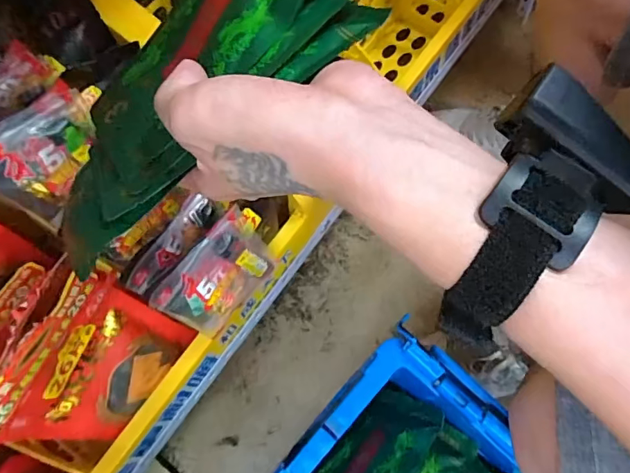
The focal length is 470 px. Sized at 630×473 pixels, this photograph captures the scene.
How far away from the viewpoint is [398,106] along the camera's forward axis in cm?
18.0

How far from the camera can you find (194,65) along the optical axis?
0.229m

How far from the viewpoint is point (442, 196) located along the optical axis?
0.159 metres

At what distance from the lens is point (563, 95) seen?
0.594ft

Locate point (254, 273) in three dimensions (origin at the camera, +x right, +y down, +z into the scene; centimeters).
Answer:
(-5.2, 3.2, 41.9)

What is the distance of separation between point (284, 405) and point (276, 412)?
15mm

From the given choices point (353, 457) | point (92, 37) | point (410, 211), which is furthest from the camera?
point (353, 457)

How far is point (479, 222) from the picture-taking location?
157 millimetres

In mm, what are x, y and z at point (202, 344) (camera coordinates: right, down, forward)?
(-103, 100, 453)

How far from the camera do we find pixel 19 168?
1.182ft

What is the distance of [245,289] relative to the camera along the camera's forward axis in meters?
0.431

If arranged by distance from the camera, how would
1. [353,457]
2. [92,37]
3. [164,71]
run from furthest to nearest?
1. [353,457]
2. [92,37]
3. [164,71]

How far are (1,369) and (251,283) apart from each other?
0.185m

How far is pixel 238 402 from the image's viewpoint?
2.391 feet

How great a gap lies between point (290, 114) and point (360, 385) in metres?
0.259

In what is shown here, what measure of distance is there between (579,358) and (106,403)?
0.408 meters

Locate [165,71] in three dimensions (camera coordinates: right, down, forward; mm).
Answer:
(-80, -89, 263)

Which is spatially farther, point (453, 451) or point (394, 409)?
point (394, 409)

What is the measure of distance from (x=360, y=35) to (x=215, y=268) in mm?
228

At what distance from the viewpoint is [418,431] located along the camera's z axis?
40.1 centimetres

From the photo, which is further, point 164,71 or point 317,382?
point 317,382

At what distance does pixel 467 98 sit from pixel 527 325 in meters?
0.840
